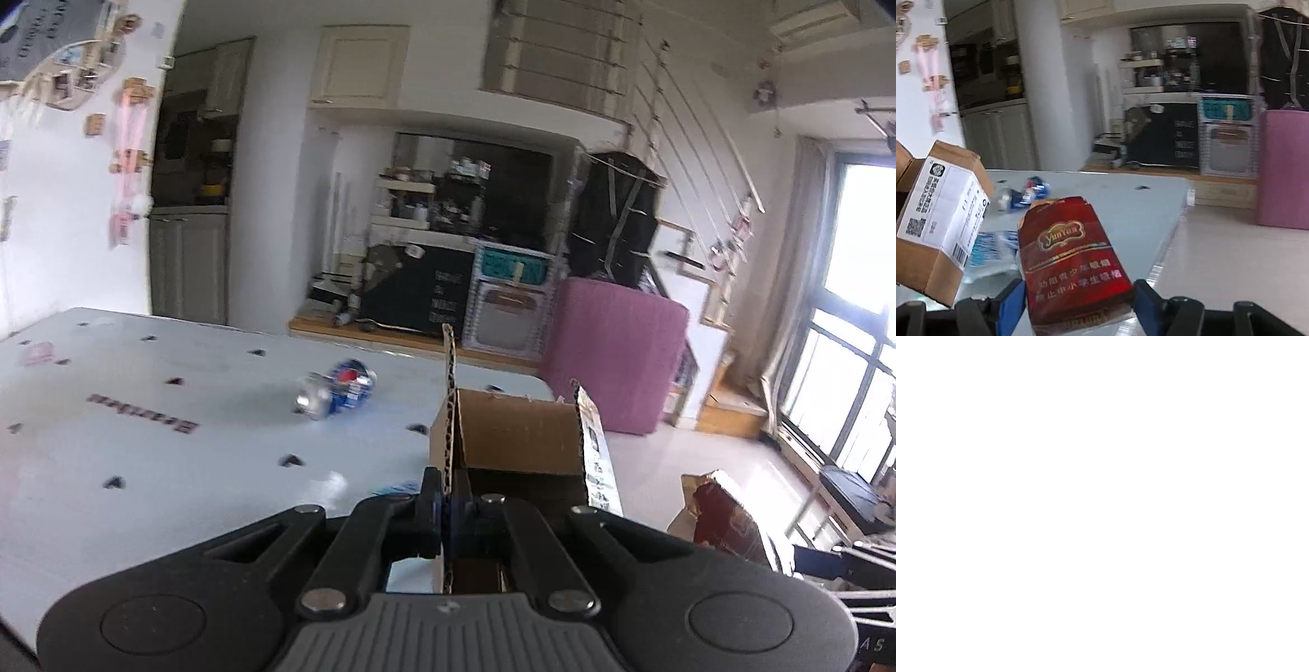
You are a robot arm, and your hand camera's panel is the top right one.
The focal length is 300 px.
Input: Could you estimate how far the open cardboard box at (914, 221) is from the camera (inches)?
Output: 7.4 inches
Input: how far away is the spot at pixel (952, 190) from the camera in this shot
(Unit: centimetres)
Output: 21.2 centimetres
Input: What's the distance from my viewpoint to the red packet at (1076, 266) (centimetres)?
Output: 12.7 centimetres
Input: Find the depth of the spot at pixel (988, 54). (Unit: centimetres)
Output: 316.9 centimetres
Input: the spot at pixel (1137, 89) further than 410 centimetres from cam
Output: No
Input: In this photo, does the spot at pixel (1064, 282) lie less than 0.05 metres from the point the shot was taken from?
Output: No
